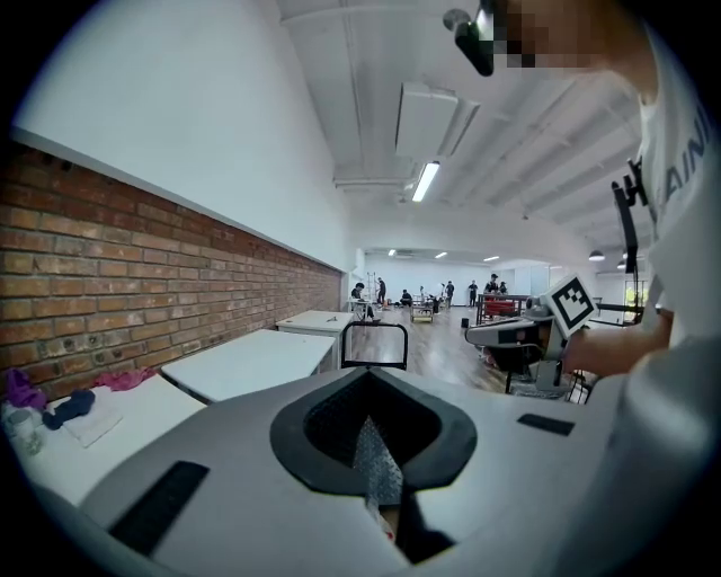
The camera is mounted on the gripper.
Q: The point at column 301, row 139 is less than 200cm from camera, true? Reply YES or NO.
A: YES
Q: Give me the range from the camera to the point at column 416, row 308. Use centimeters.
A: 506.5cm
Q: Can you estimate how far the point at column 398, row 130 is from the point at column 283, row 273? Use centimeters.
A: 189.0cm
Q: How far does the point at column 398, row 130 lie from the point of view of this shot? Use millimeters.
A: 1395mm
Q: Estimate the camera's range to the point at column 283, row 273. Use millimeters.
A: 1504mm
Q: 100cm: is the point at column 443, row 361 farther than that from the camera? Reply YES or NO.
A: YES
